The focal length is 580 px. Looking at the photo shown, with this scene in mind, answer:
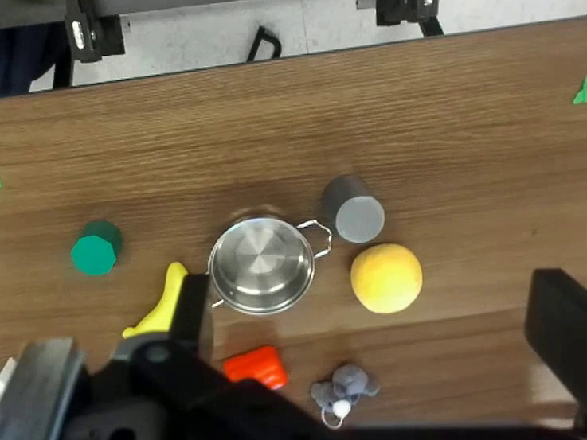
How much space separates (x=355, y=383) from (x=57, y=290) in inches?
12.52

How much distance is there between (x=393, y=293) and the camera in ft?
1.827

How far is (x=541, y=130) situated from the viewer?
56.3 cm

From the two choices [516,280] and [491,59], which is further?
[516,280]

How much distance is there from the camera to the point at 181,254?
0.571 meters

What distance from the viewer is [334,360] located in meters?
0.632

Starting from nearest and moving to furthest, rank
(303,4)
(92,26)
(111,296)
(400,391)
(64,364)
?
1. (64,364)
2. (92,26)
3. (111,296)
4. (400,391)
5. (303,4)

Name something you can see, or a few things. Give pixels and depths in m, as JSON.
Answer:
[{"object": "pot", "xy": [263, 264], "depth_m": 0.577}, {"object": "cylinder", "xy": [354, 212], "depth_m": 0.500}, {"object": "plush toy", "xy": [349, 382], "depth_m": 0.608}, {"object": "brown tabletop", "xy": [475, 159], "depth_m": 0.566}]

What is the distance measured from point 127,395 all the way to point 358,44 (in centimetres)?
115.9

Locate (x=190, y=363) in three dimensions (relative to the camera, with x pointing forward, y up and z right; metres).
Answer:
(0.111, -0.028, -0.020)

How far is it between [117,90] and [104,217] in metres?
0.121

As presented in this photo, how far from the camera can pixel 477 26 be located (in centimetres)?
121.6

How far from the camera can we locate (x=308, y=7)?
1.155 m

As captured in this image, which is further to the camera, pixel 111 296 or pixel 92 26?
pixel 111 296

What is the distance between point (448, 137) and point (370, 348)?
238mm

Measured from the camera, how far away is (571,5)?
122.1 centimetres

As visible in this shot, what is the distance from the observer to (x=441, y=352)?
25.24 inches

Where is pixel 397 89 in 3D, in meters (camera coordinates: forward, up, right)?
(0.535, 0.118, 0.093)
